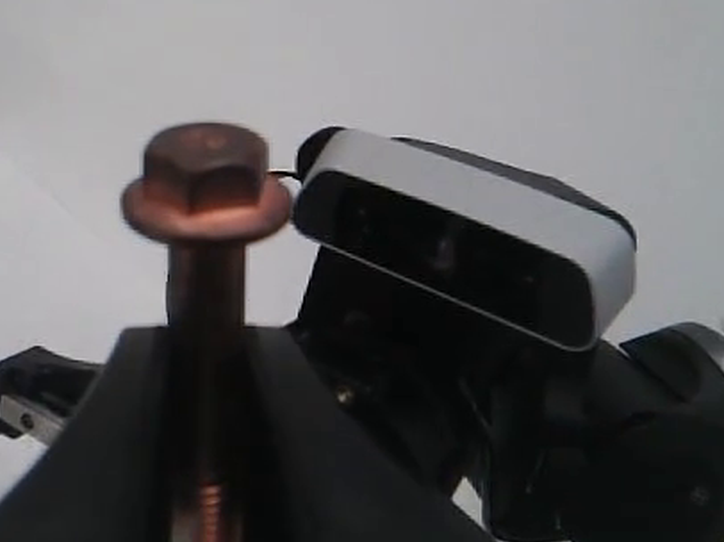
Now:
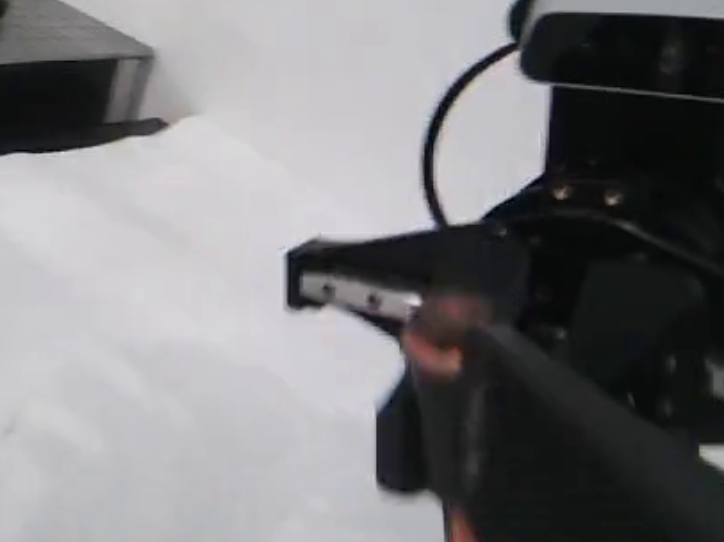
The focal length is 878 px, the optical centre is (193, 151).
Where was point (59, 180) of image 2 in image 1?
out of view
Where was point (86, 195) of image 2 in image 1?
out of view
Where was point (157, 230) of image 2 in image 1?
out of view
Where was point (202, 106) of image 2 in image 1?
out of view
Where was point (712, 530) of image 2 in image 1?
on the gripper
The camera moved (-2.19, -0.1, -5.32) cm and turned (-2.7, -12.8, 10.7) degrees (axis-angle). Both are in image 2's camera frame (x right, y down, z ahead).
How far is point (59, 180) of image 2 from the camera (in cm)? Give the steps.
Same point in image 1: out of view, so can't triangulate
Estimated depth ≈ 62.3 cm
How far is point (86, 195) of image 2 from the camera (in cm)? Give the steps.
Same point in image 1: out of view, so can't triangulate
Estimated depth ≈ 62.0 cm
